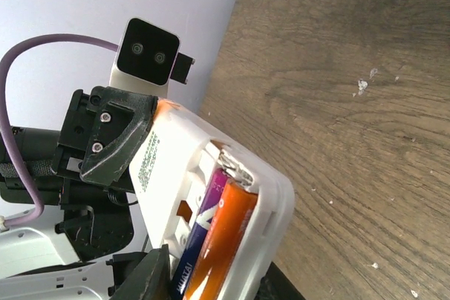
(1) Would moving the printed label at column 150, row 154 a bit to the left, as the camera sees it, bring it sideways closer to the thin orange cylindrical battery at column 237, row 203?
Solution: no
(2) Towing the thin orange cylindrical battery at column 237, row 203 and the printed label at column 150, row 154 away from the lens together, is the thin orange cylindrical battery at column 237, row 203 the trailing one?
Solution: yes
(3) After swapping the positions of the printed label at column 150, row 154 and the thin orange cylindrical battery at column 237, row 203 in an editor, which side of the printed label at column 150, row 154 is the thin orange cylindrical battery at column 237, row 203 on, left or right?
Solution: left
